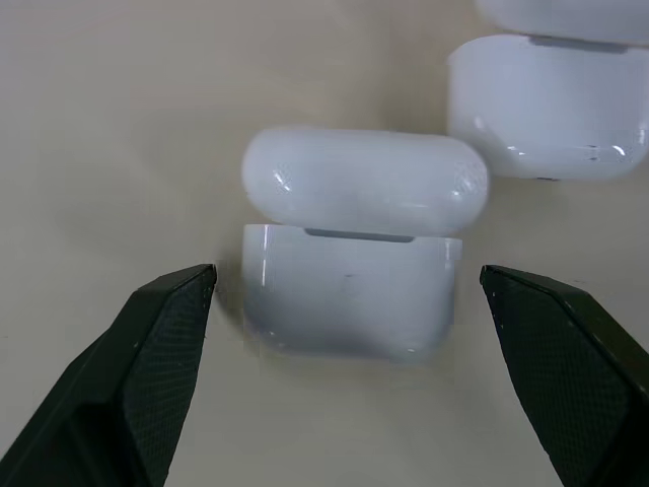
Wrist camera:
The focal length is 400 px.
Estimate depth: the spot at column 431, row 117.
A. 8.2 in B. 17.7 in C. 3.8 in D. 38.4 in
C.
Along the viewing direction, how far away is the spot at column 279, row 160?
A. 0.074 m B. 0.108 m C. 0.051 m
A.
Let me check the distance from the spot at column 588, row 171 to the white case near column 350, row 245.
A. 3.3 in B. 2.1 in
B.
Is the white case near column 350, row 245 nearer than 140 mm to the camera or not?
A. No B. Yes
B.
